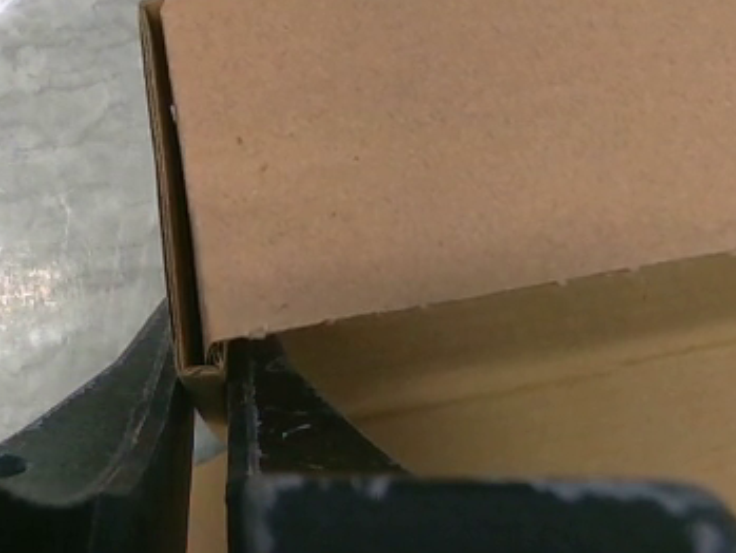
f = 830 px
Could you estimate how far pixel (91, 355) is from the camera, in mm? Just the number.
180
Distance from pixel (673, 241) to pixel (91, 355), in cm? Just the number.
12.6
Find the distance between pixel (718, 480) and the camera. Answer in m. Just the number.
0.197
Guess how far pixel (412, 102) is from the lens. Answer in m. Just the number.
0.104
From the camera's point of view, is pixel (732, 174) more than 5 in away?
No.
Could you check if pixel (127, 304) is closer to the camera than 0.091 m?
No.
